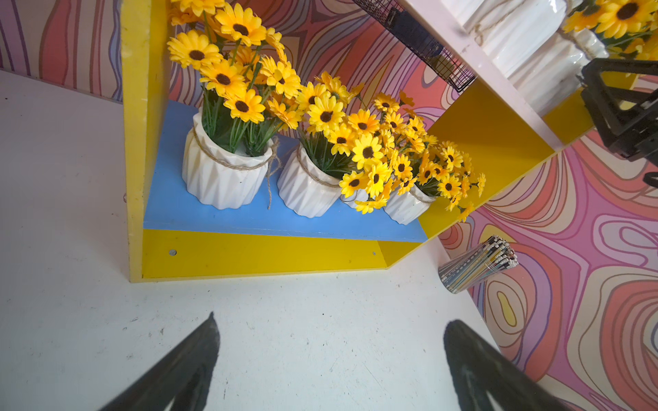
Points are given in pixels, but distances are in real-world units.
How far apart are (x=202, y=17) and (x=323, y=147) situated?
162 mm

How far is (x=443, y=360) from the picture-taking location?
51.3 cm

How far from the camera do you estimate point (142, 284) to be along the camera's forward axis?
12.26 inches

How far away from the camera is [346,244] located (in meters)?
0.547

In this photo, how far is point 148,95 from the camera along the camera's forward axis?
0.483ft

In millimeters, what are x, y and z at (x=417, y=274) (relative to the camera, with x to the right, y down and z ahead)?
(244, 189, 641)

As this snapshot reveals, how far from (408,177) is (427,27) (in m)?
0.205

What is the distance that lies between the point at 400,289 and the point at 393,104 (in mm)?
420

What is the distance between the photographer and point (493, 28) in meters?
0.215

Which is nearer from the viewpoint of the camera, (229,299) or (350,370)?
(229,299)

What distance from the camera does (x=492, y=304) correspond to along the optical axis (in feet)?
2.422

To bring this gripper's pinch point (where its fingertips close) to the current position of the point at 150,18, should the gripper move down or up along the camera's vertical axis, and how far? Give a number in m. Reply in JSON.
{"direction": "up", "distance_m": 0.138}

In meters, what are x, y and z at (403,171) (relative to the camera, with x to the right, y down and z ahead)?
(0.111, -0.043, 0.347)

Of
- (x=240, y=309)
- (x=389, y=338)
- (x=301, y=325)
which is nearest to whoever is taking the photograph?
(x=240, y=309)

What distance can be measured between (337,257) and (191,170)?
343 millimetres

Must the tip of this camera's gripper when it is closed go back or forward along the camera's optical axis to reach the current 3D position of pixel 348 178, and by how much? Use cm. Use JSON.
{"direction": "forward", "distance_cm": 16.7}

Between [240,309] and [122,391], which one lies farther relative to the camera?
[240,309]

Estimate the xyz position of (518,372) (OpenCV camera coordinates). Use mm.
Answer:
(55, 46, 66)

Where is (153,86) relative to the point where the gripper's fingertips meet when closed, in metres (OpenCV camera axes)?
(-0.121, -0.125, 0.062)

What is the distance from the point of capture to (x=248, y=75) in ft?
0.709

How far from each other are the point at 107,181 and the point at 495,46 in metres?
0.540

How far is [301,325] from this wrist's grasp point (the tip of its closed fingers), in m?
0.335

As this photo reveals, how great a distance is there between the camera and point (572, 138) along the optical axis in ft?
1.092

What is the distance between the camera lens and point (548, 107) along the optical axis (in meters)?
0.310

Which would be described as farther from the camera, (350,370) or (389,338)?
(389,338)

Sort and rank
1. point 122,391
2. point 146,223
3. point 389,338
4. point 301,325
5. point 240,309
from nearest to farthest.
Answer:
point 146,223
point 122,391
point 240,309
point 301,325
point 389,338

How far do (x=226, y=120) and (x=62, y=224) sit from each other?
0.913ft
